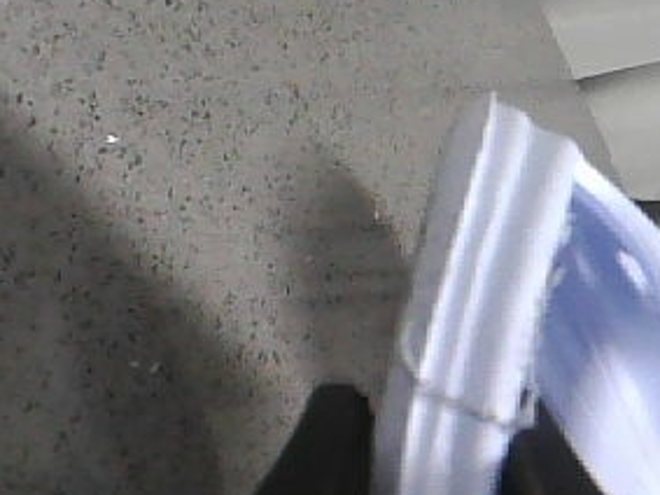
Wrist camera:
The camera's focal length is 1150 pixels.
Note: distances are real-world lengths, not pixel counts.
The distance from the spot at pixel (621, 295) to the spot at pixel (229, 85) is 23.9 centimetres.
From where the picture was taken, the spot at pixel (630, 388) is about 15.8 centimetres away.
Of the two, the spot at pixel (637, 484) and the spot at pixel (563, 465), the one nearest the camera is the spot at pixel (563, 465).
